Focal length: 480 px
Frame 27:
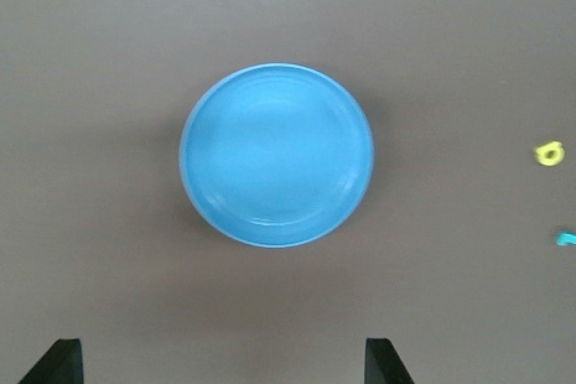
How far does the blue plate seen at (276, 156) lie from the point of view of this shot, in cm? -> roughly 51.5 cm
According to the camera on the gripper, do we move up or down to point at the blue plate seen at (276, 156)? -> up
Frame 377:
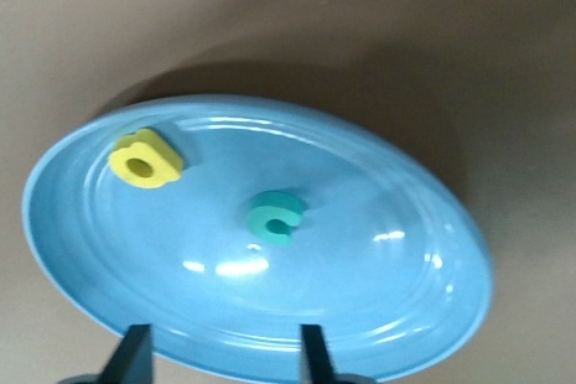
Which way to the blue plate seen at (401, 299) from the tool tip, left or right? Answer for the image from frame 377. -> right
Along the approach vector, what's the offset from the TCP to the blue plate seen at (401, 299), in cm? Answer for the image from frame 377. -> roughly 6.1 cm
